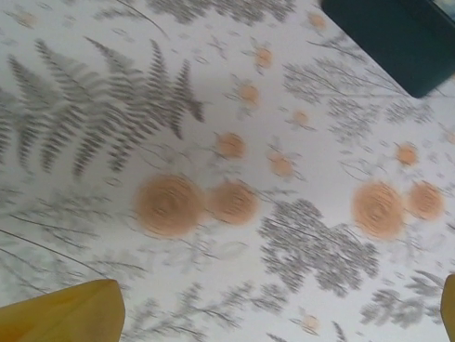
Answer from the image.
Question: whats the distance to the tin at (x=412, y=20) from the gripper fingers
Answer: The separation between the fingertips and the tin at (x=412, y=20) measures 23.2 centimeters.

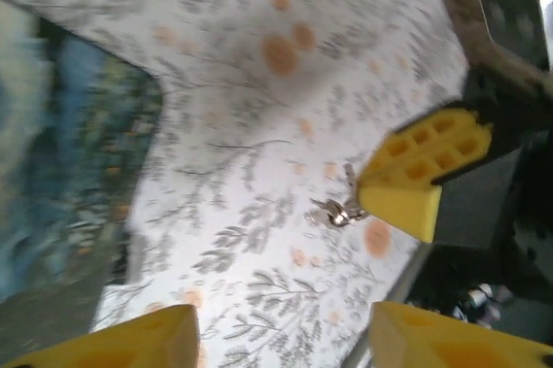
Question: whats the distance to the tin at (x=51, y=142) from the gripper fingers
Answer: The separation between the fingertips and the tin at (x=51, y=142) measures 12.2 centimeters.

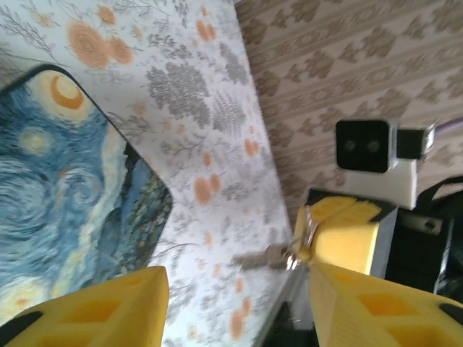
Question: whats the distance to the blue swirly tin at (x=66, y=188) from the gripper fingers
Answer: The separation between the fingertips and the blue swirly tin at (x=66, y=188) measures 11.2 centimeters.

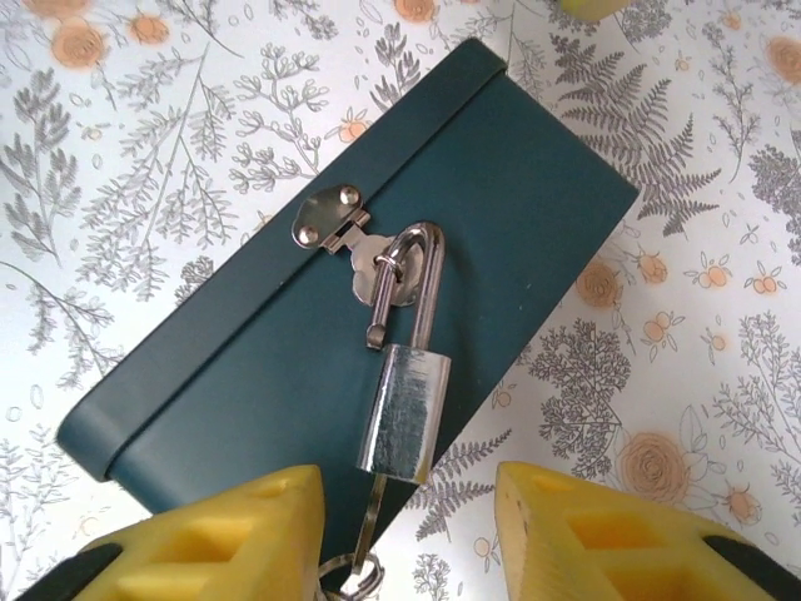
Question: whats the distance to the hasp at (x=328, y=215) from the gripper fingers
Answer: The separation between the fingertips and the hasp at (x=328, y=215) measures 7.3 centimeters.

